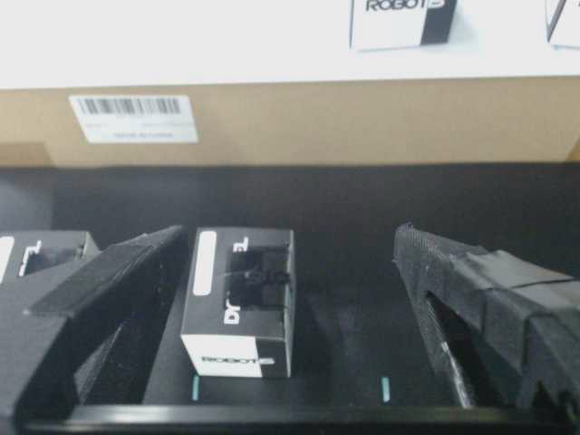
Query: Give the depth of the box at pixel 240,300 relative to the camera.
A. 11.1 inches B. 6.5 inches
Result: A. 11.1 inches
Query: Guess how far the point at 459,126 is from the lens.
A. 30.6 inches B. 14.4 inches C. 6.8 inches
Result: B. 14.4 inches
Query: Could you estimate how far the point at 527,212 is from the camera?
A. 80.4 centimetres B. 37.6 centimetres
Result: B. 37.6 centimetres
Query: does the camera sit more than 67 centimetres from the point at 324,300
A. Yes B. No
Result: B. No
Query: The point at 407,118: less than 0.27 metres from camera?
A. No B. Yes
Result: A. No
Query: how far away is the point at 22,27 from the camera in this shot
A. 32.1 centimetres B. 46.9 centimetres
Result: A. 32.1 centimetres
